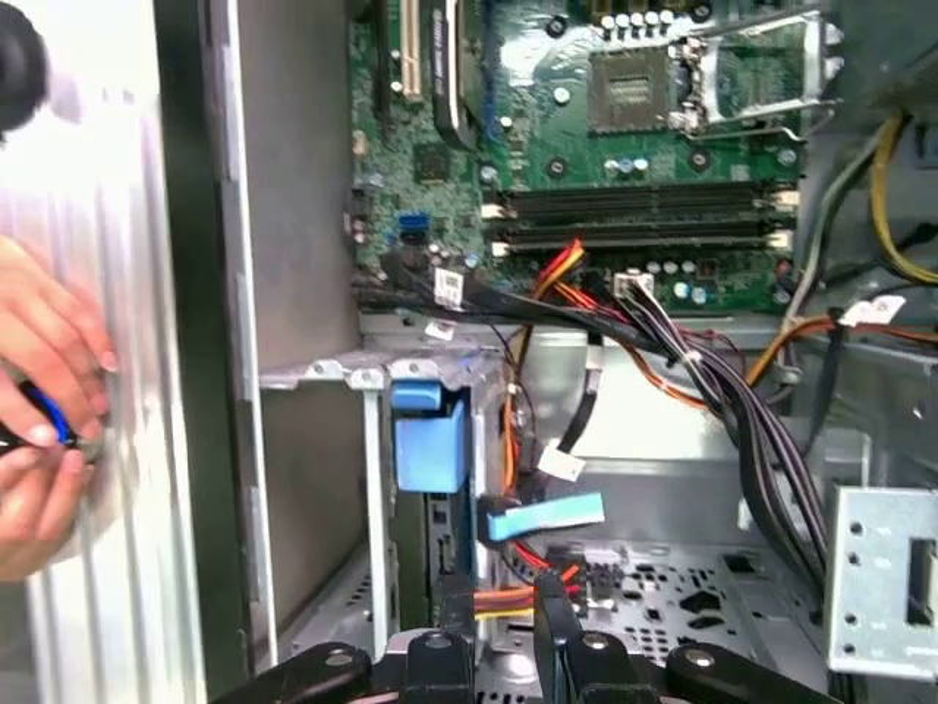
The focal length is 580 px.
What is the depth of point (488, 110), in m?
0.316
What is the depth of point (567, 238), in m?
0.313
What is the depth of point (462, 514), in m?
0.218
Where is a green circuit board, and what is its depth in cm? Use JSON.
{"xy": [581, 99], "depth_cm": 31.3}
